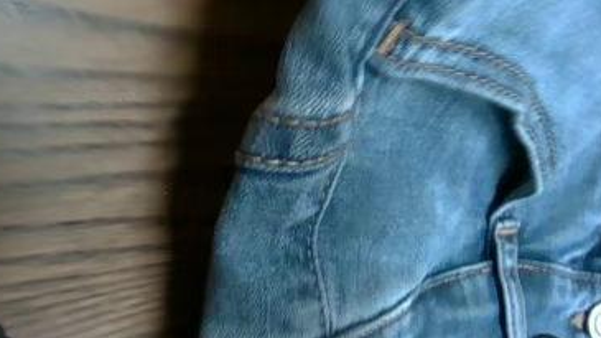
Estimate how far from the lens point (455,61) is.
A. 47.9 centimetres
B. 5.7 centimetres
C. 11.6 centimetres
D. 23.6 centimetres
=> C. 11.6 centimetres
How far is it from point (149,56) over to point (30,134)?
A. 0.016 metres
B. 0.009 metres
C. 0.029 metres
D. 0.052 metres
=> C. 0.029 metres
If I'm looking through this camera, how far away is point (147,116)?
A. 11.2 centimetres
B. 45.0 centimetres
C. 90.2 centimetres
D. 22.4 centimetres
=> A. 11.2 centimetres
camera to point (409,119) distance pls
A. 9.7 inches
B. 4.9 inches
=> B. 4.9 inches
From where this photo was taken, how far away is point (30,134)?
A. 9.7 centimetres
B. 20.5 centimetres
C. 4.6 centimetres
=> A. 9.7 centimetres
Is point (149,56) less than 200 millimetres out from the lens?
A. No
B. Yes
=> B. Yes
